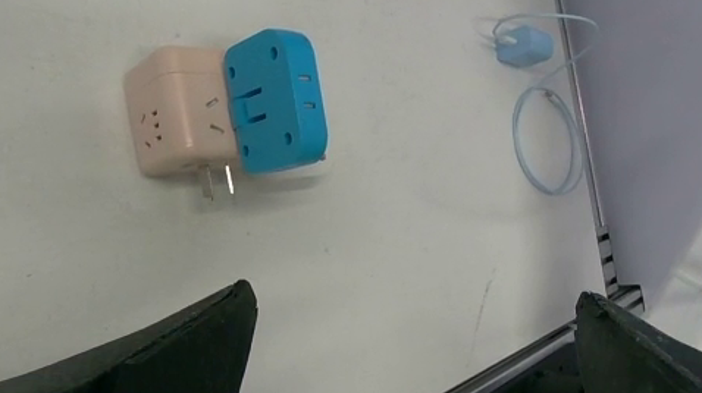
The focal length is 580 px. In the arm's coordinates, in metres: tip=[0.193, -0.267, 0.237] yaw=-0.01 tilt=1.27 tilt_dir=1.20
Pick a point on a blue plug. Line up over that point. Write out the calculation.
Blue plug: pixel (278, 109)
Going straight down, the gripper lands at: (97, 327)
Error right in the image: about 0.030 m
Error up in the image: about 0.100 m
Image right, in the arm's axes = (cos(yaw), sin(yaw)) = (cos(-0.01), sin(-0.01)) = (1.000, -0.010)
Image up, in the arm's axes = (-sin(yaw), cos(yaw)) = (0.010, 1.000)
Move = error right * image right + error up * image up = 0.030 * (1.000, -0.010) + 0.100 * (0.010, 1.000) = (0.031, 0.100) m
New position = tip + move = (0.193, -0.267) + (0.031, 0.100) = (0.224, -0.167) m
Length of the move = sqrt(0.031^2 + 0.100^2) = 0.105 m
Already lined up (within 0.02 m)? 0.105 >= 0.02, so no
